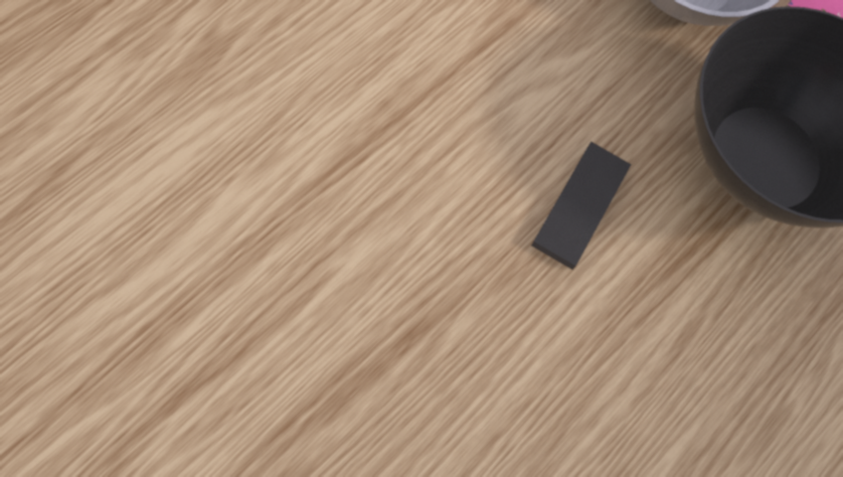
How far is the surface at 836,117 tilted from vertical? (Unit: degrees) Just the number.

37

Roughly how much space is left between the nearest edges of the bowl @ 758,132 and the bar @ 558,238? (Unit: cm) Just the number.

3.8

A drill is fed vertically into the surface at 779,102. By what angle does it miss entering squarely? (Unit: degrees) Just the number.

50

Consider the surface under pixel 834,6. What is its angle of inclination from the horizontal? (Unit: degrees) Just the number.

22

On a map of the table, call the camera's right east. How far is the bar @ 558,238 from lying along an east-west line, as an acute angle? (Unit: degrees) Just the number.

60

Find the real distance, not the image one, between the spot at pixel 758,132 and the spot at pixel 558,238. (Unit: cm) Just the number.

14.5

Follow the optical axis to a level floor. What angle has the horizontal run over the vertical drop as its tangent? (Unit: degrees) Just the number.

23

